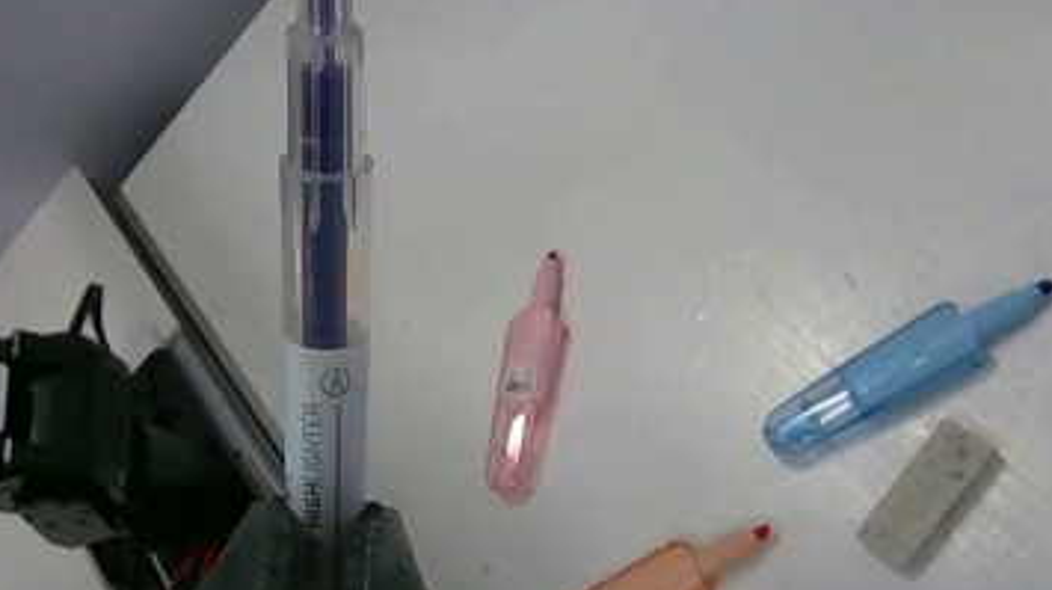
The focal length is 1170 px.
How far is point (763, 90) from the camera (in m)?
0.51
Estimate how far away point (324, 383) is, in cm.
13.0
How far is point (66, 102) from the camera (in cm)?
77.8
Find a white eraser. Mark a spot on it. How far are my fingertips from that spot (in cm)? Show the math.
Where the fingertips would meet: pixel (326, 532), depth ≈ 14.9 cm
White eraser: pixel (955, 463), depth ≈ 40.7 cm
Ahead = object depth - fingertip depth = 40.7 - 14.9 = 25.8 cm
Right of the fingertips ≈ 21.1 cm
Down from the fingertips ≈ 0.9 cm
Distance = sqrt(ahead^2 + right^2 + down^2) = sqrt(25.8^2 + 21.1^2 + 0.9^2) = 33.3 cm
